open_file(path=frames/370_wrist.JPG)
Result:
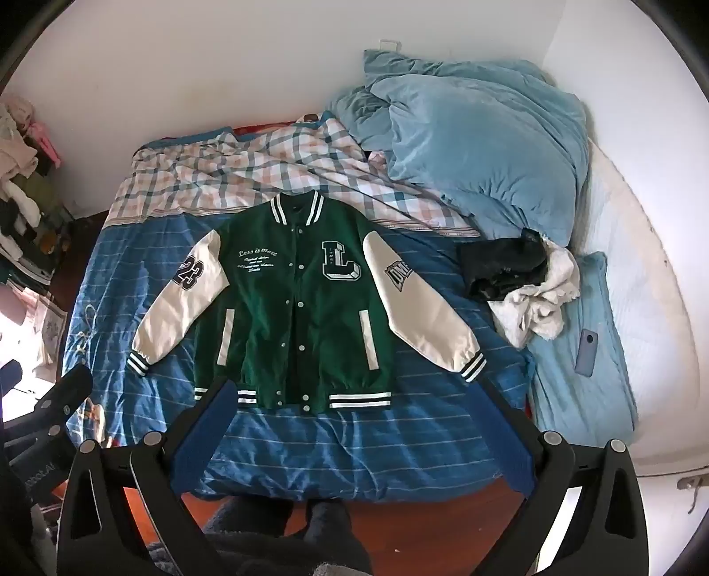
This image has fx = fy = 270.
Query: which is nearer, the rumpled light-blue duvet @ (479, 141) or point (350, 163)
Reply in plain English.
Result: Of the rumpled light-blue duvet @ (479, 141) and point (350, 163), the camera is closer to the rumpled light-blue duvet @ (479, 141).
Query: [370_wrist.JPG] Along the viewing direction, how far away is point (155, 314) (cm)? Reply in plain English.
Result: The distance from the camera to point (155, 314) comes out to 64.1 centimetres.
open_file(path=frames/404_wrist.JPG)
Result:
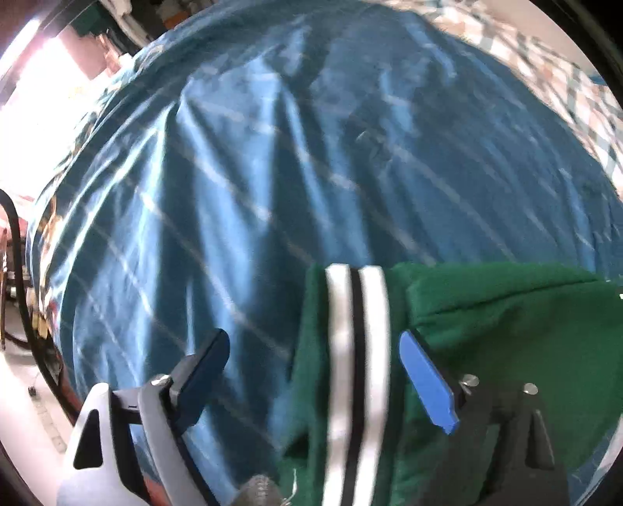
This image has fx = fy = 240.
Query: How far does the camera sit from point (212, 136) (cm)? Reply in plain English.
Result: The depth of point (212, 136) is 19.6 centimetres.
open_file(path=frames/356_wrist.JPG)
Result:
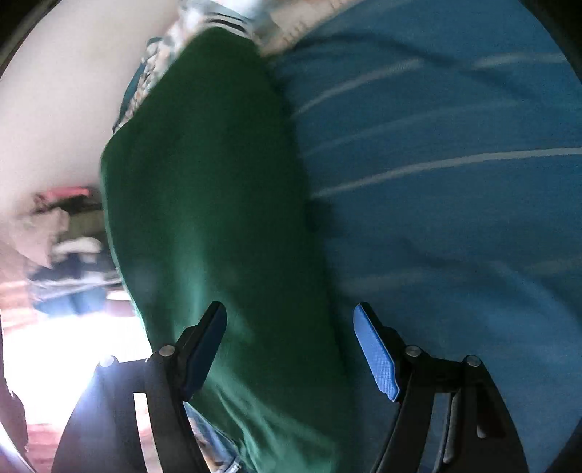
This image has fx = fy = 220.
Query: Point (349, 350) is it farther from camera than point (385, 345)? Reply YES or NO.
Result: YES
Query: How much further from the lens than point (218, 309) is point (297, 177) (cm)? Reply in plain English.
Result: The camera's distance to point (297, 177) is greater than its distance to point (218, 309) by 2.9 centimetres.
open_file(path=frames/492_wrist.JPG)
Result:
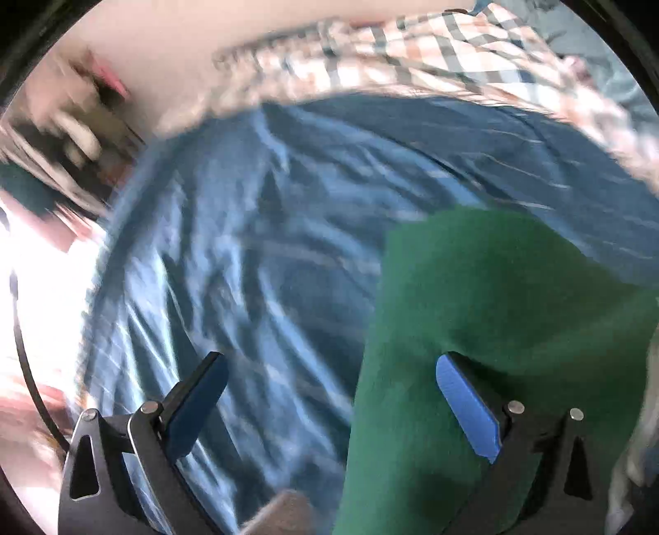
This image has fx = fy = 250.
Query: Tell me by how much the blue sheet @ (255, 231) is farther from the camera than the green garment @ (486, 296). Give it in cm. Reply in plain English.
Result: From the camera, the blue sheet @ (255, 231) is more distant than the green garment @ (486, 296) by 19.8 centimetres.
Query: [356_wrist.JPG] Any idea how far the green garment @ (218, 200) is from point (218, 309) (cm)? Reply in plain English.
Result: The 3D distance between the green garment @ (218, 200) and point (218, 309) comes to 5.9 centimetres.
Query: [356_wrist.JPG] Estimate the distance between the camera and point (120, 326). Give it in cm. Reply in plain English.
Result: Seen from the camera, point (120, 326) lies at a depth of 136.6 centimetres.
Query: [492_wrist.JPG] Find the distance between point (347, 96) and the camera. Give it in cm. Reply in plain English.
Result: Relative to the camera, point (347, 96) sits at a depth of 35.7 centimetres.
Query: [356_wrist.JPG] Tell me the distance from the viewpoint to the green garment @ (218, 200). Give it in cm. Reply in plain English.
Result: The picture puts the green garment @ (218, 200) at a depth of 12.0 centimetres.
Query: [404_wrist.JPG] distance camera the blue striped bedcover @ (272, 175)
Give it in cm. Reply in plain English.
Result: The blue striped bedcover @ (272, 175) sits 17.9 centimetres from the camera.
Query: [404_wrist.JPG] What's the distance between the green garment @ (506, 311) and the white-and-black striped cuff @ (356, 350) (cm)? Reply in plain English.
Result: The 3D distance between the green garment @ (506, 311) and the white-and-black striped cuff @ (356, 350) comes to 12.3 centimetres.
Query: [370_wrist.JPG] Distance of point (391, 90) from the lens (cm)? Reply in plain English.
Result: The estimated depth of point (391, 90) from the camera is 73.0 centimetres.
